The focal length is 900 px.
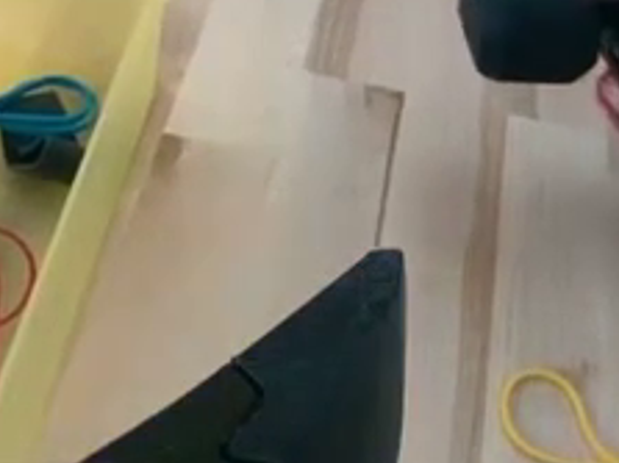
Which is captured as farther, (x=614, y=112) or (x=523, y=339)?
(x=614, y=112)

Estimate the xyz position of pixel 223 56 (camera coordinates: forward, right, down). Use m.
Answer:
(0.372, -0.034, -0.072)

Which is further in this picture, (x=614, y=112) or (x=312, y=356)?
(x=614, y=112)

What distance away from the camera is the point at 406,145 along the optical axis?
35.5cm

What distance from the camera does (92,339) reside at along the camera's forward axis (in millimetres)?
306

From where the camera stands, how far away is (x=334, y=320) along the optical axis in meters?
0.086

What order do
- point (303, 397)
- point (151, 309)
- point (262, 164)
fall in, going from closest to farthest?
point (303, 397) < point (151, 309) < point (262, 164)

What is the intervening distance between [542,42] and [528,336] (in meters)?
0.105

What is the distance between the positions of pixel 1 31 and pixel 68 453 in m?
0.169

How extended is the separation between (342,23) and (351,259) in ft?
0.383

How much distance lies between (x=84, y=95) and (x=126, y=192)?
0.043 meters

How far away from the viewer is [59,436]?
0.289m

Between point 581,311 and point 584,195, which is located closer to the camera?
point 581,311

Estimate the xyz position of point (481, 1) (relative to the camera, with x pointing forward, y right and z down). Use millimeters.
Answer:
(278, 55, -73)

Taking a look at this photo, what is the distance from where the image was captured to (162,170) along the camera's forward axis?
34.2 cm

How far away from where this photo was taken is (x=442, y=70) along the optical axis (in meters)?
0.377

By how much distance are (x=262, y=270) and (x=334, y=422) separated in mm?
254

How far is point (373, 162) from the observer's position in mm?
350

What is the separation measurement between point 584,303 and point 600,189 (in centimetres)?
5.4

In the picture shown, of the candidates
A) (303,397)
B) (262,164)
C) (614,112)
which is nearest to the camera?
(303,397)

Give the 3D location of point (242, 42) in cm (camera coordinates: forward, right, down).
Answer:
(37.7, -2.7, -7.9)

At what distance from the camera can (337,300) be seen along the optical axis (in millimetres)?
92

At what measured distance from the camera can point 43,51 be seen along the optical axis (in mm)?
362
